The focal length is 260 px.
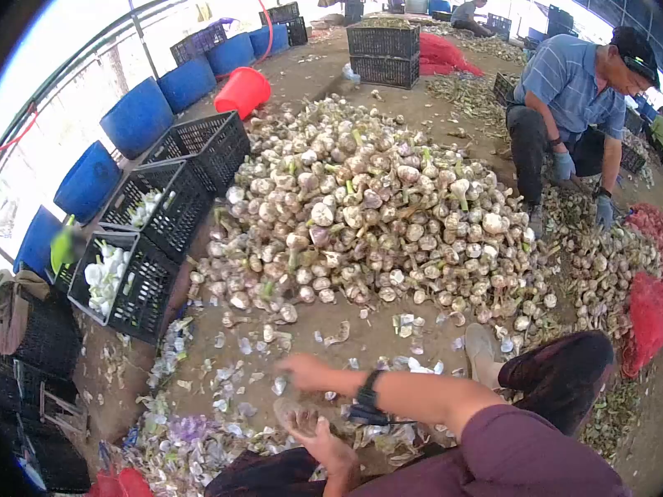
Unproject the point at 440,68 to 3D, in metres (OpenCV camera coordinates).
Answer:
(0.896, -1.558, 1.631)

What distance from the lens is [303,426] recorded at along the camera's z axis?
14.05 inches

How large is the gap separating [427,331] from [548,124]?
3.012 ft

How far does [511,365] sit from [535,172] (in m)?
0.69

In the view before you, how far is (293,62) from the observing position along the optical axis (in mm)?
1792

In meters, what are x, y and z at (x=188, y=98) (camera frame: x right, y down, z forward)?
(-1.191, -1.219, 1.583)

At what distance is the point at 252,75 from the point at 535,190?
58.22 inches

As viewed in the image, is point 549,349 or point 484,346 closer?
point 549,349

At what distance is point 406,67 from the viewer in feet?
4.30

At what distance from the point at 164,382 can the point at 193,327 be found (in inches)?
10.03

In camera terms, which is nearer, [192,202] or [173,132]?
[192,202]

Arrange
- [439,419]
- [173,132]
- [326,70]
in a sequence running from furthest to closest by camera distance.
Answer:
1. [326,70]
2. [173,132]
3. [439,419]

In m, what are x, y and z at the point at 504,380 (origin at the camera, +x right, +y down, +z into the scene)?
(0.424, 0.332, 0.464)

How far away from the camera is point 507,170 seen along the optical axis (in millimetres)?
1081

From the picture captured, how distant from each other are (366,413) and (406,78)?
177.9 centimetres

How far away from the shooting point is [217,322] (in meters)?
0.80

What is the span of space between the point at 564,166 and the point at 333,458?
1.23m

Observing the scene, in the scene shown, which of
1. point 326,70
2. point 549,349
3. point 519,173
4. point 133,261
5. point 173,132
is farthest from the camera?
point 326,70

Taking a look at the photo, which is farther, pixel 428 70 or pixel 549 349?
pixel 428 70

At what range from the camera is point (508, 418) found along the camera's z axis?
0.17 metres

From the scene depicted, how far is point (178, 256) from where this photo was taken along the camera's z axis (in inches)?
30.77

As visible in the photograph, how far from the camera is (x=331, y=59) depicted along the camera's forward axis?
5.546 feet

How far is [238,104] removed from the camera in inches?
47.46
